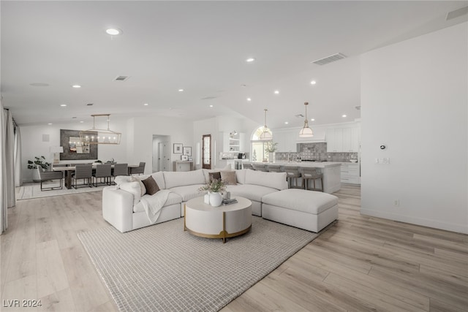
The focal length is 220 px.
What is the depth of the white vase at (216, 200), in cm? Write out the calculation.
Edges: (216, 192), (216, 206)
Actual size ≈ 23.1 cm
Apparent size = 206 − 192 = 14 px
Depth = focal length × actual size ÷ apparent size = 220 × 23.1 ÷ 14 = 363.0 cm
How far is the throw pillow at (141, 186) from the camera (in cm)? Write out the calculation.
Edges: (133, 176), (144, 194)
Actual size ≈ 40.5 cm
Apparent size = √((144 − 133)² + (194 − 176)²) = 21 px
Depth = focal length × actual size ÷ apparent size = 220 × 40.5 ÷ 21 = 424.3 cm
